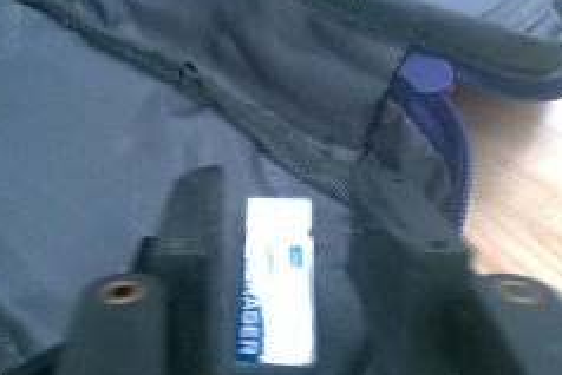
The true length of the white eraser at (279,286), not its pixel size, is 4.2 cm.
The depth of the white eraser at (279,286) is 12.2 cm.
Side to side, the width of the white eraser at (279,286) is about 1.6 cm.
